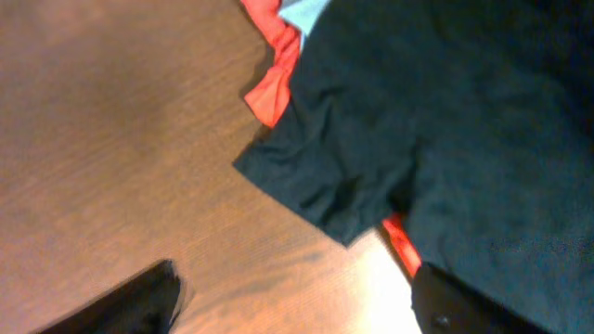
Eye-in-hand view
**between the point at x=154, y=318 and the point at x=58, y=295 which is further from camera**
point at x=58, y=295

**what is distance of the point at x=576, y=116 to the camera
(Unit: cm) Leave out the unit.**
26.4

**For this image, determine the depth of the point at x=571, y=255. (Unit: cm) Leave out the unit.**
26.6

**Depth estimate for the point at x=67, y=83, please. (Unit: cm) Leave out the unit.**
25.6

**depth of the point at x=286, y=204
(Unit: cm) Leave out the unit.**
26.6

